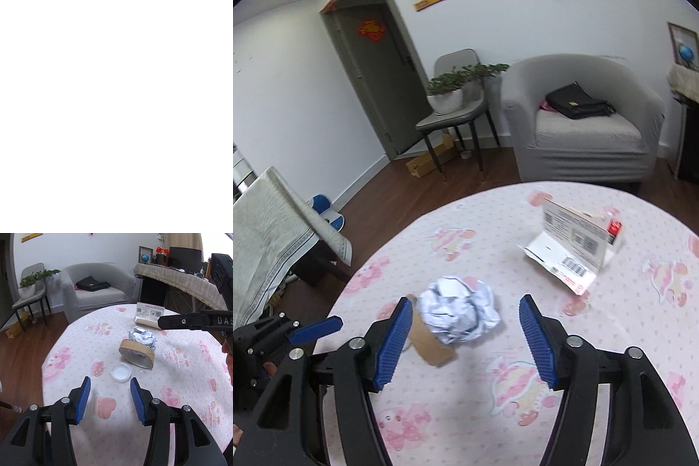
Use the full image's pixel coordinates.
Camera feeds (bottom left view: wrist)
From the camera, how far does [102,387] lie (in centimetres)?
14.8

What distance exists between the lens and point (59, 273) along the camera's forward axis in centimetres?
81.1

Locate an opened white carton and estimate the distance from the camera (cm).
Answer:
(150,315), 27.5 cm

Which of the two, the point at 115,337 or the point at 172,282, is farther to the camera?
the point at 172,282

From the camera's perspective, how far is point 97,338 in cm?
22.1

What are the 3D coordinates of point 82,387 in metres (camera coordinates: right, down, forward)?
(-0.032, 0.036, 0.097)

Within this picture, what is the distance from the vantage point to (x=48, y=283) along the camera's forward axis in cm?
106.6

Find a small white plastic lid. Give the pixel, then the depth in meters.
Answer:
(120, 372), 0.168 meters

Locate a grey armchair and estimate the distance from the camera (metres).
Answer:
[96, 290], 0.999 metres

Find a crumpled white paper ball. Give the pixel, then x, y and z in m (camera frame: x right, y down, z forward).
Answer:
(143,337), at (0.044, -0.020, 0.171)

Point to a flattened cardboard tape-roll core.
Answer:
(136, 354)

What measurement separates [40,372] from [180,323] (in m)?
0.929

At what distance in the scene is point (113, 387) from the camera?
0.150 metres

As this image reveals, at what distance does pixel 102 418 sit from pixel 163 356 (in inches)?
6.00

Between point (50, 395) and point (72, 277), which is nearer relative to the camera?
point (50, 395)

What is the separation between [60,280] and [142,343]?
3.036ft

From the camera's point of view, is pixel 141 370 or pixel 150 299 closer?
pixel 141 370

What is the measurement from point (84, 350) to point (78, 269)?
4.322ft

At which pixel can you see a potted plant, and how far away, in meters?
[30,288], 0.775 meters

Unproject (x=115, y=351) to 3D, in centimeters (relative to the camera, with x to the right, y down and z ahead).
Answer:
(-0.3, 0.4, 19.8)

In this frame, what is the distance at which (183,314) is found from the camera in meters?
0.108

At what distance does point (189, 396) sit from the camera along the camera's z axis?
138mm

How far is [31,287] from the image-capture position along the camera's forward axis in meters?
0.775
